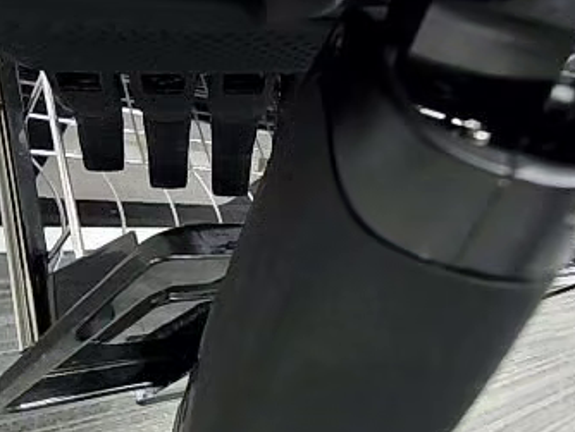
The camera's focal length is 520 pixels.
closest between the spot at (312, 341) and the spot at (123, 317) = The spot at (312, 341)
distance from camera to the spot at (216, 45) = 8 cm
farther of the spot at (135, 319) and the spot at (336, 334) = The spot at (135, 319)
